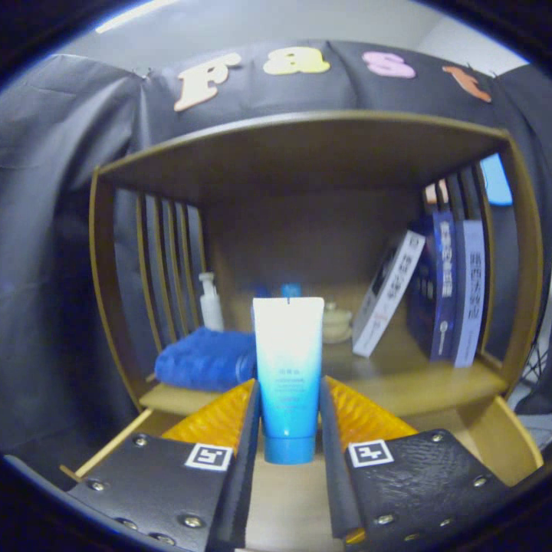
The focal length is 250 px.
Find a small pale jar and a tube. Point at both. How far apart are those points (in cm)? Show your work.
Small pale jar: pixel (336, 322), depth ≈ 47.5 cm
Tube: pixel (288, 376), depth ≈ 12.0 cm
Gap in the image plane ≈ 9.6 cm
Depth gap = 47.5 - 12.0 = 35.5 cm
Distance = sqrt(gap in the image plane^2 + depth gap^2) = sqrt(9.6^2 + 35.5^2) = 36.8 cm
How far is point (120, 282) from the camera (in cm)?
62.9
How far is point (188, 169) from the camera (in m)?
0.294
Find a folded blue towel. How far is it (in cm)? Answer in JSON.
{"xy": [204, 359], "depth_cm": 33.4}
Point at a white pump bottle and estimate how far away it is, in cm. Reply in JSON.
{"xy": [210, 301], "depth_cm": 51.3}
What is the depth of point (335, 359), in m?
0.419
